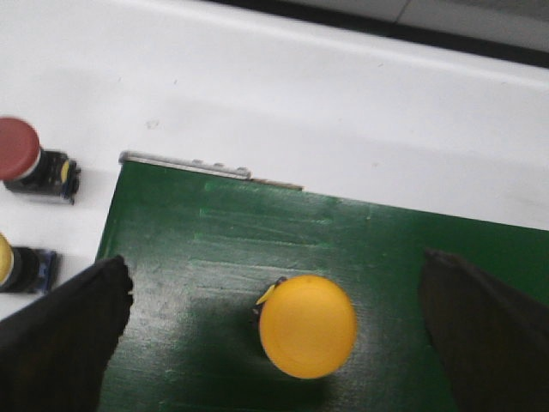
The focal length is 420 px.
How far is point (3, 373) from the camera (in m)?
0.06
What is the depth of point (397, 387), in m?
0.23
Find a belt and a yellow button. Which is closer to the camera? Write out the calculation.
Belt: pixel (215, 233), depth: about 24.3 cm
Yellow button: pixel (308, 326), depth: about 15.8 cm
Depths: 15.8 < 24.3
Closer to the camera: yellow button
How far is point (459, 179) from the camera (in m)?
0.34
